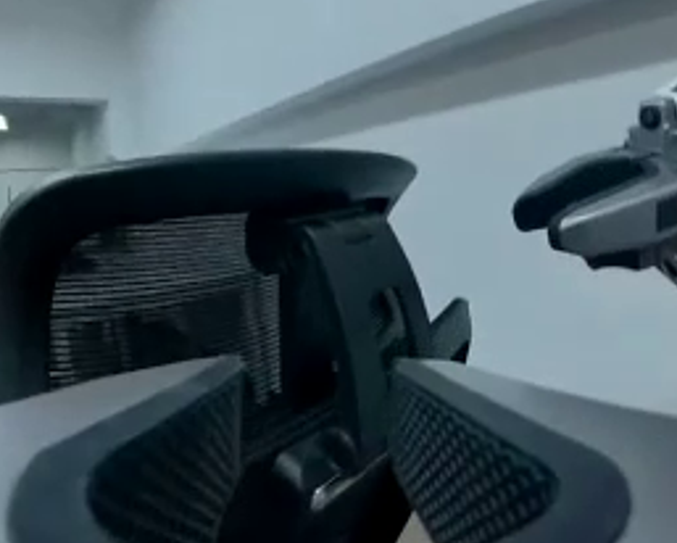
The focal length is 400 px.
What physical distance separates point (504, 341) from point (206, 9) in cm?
209.6

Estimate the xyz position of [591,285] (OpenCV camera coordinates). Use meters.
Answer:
(0.624, 0.058, 0.915)

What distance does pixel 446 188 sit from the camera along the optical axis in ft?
3.82

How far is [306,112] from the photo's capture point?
1.56 metres

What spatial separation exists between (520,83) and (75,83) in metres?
3.60

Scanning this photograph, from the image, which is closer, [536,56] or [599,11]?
[599,11]

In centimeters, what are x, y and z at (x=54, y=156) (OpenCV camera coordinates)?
(-508.5, -182.1, 593.7)

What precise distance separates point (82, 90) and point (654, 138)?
155.03 inches

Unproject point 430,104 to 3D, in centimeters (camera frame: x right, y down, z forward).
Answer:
(29.1, -50.7, 113.3)

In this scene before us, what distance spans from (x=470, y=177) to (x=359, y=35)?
0.55m

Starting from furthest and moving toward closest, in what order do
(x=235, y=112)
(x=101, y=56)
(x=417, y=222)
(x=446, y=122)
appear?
(x=101, y=56) > (x=235, y=112) > (x=417, y=222) > (x=446, y=122)

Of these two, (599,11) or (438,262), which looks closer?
(599,11)

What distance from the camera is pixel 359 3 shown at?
1036 millimetres

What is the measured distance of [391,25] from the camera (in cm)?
97.3

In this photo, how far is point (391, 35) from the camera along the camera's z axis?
98.6 cm

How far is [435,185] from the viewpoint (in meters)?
1.19

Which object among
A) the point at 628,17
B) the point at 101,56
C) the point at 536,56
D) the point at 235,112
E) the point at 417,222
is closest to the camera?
the point at 628,17

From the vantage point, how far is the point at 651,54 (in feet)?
2.17

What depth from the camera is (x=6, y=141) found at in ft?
17.28

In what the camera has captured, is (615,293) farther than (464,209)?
No

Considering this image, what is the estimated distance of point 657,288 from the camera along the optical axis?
2.613 ft

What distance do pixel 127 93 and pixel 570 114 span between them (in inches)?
141.39

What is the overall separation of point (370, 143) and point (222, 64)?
95.1 centimetres
